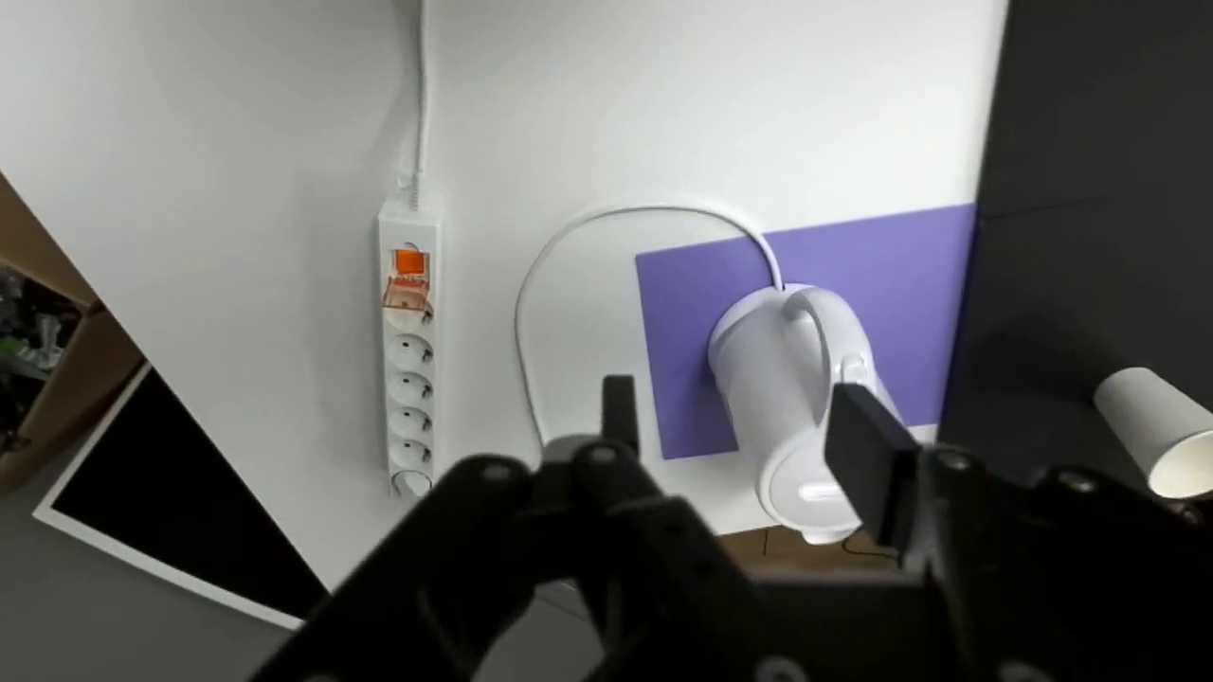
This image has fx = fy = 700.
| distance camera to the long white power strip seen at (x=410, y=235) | 53.3 cm |
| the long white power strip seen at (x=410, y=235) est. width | 4.9 cm |
